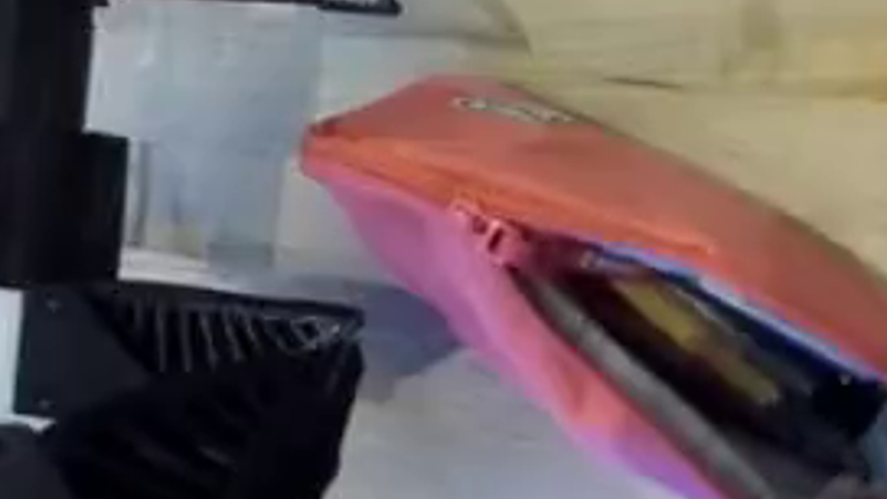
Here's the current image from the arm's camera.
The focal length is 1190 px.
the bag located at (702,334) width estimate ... 3.5 in
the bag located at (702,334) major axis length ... 7.8 in
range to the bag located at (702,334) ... 14.7 in
